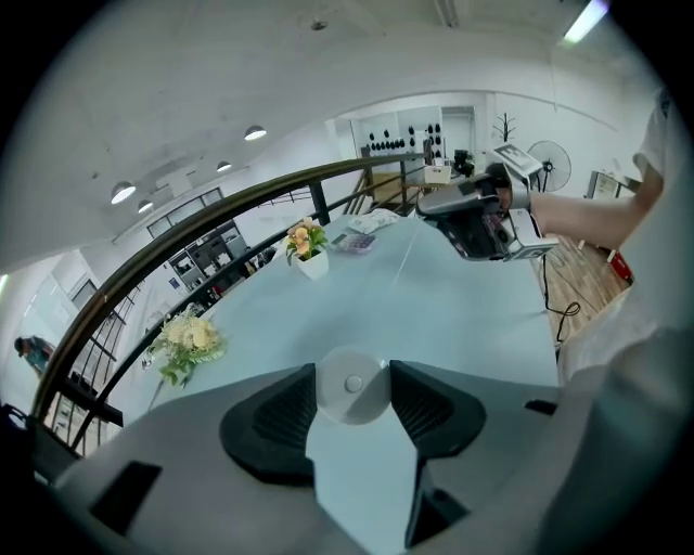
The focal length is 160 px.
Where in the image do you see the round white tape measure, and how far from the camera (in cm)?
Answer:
(351,388), 8.8 centimetres
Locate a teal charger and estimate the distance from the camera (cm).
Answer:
I don't see a teal charger.
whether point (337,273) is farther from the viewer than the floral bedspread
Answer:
I don't see any floral bedspread in this image.
